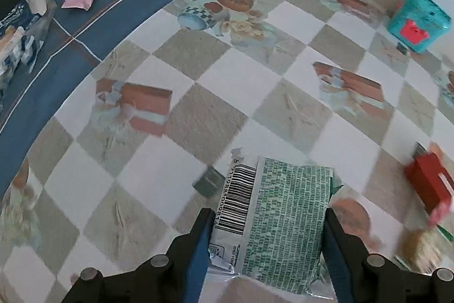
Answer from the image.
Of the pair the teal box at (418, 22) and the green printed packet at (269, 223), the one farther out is the teal box.
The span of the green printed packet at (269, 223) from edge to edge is 5 cm.
